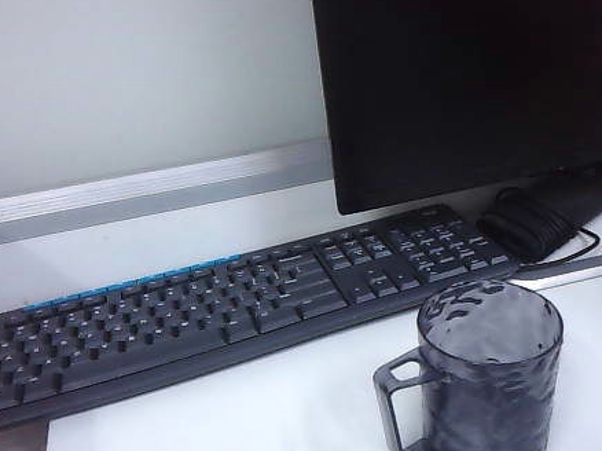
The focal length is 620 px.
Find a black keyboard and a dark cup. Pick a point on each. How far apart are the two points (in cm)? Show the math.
Black keyboard: at (83, 351), depth ≈ 45.8 cm
Dark cup: at (492, 333), depth ≈ 39.0 cm
Offset across the image ≈ 28.6 cm
Depth offset = 45.8 - 39.0 = 6.8 cm
Distance = sqrt(offset across the image^2 + depth offset^2) = sqrt(28.6^2 + 6.8^2) = 29.4 cm
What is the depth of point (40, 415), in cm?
41.8
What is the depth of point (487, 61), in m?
0.470
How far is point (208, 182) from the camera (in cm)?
54.1
